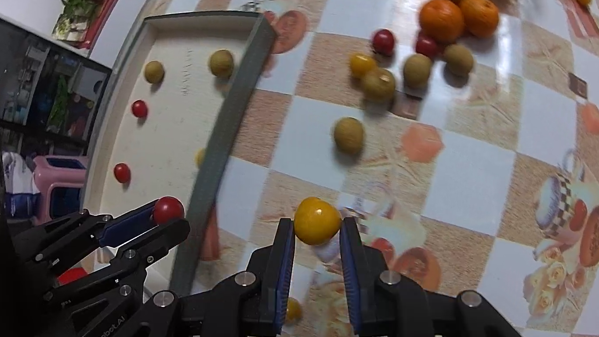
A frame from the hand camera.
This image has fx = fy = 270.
Edge to edge, the lone brown fruit at (348, 134) spans 2.2 centimetres.
Of the lone brown fruit at (348, 134) and the yellow cherry tomato at (317, 220), the one farther from the camera is the lone brown fruit.
